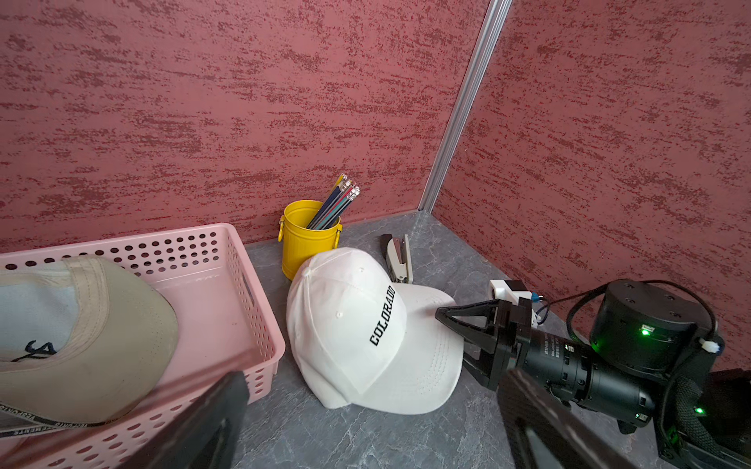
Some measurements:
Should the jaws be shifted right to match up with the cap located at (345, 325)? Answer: no
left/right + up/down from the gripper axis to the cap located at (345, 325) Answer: 30mm left; 128mm down.
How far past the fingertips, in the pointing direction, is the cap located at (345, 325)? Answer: About 154mm.
